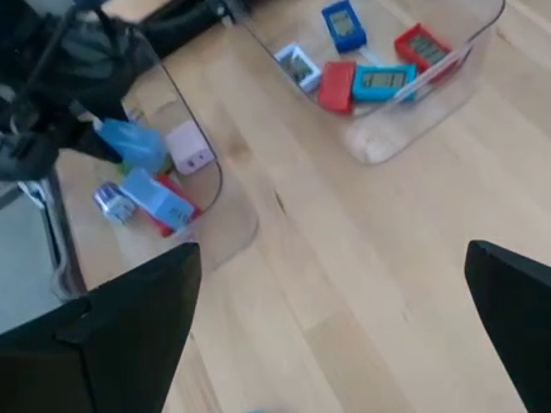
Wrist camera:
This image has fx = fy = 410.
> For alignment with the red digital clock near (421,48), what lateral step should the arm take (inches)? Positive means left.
-4.6
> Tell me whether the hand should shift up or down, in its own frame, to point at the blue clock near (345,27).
up
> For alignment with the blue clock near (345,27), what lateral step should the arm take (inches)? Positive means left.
-1.6
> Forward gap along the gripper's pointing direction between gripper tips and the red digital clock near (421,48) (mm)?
360
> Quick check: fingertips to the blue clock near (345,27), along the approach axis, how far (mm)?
411
